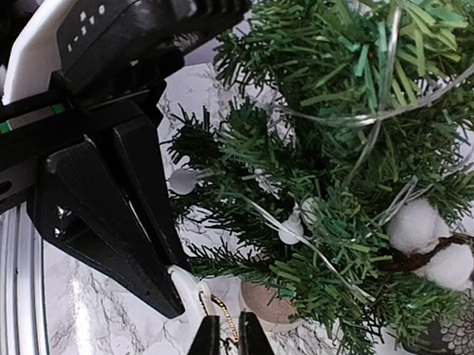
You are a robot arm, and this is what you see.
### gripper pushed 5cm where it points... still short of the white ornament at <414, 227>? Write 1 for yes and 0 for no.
1

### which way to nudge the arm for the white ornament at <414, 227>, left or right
right

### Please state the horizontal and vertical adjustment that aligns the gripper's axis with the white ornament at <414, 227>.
right 11.4cm, then down 2.8cm

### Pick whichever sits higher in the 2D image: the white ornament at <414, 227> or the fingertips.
the white ornament at <414, 227>

